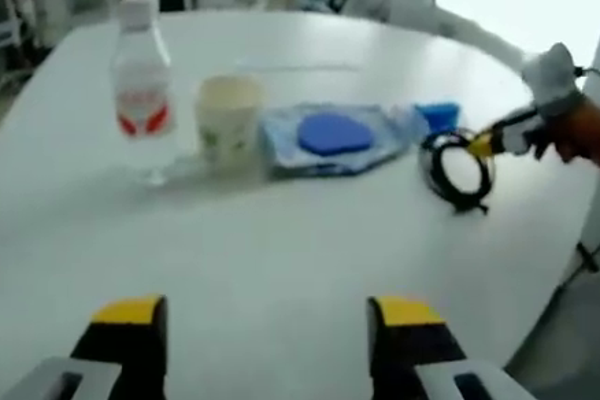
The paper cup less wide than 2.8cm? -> no
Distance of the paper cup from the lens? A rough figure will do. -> 26cm
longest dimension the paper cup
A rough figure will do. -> 10cm
